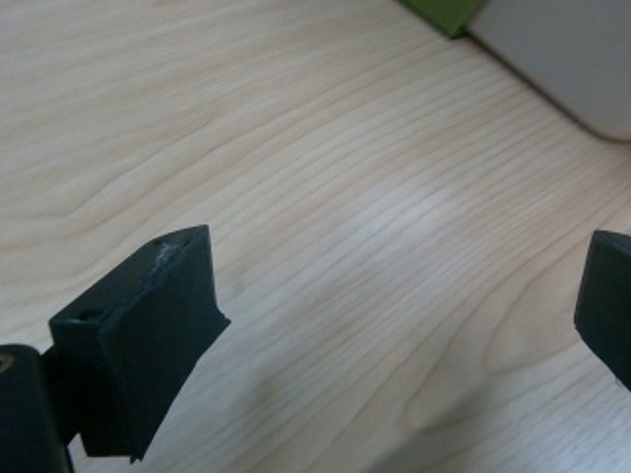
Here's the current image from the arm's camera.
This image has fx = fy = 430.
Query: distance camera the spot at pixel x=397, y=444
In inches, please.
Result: 4.3 inches, roughly.
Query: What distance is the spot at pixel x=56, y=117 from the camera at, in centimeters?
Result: It's 17.9 centimeters away.
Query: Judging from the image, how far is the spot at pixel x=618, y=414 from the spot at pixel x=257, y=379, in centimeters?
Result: About 9.9 centimeters.
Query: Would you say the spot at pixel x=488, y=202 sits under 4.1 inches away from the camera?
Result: no
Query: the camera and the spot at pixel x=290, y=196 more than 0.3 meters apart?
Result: no
